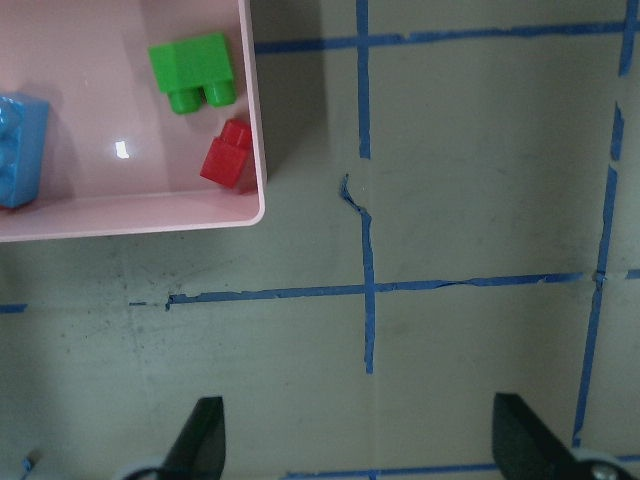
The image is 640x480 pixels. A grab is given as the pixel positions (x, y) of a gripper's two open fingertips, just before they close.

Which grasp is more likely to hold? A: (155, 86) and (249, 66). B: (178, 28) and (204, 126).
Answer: B

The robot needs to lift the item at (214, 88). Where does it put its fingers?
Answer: [[196, 22], [204, 127]]

